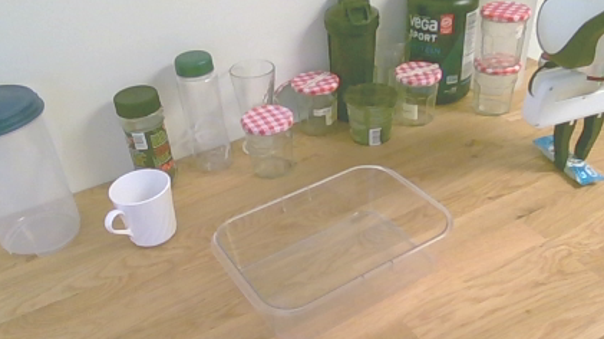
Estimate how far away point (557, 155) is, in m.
0.868
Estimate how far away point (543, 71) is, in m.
0.752
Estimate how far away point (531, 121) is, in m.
0.783
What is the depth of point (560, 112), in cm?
78.7
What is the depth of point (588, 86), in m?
0.779
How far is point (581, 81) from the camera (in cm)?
76.5
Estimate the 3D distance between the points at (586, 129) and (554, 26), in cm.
27.8
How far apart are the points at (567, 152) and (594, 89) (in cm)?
10.6
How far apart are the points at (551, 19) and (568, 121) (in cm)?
23.1
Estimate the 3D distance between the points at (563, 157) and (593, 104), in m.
0.092
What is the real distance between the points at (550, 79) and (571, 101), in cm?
5.6
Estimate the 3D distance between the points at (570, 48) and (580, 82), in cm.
17.3
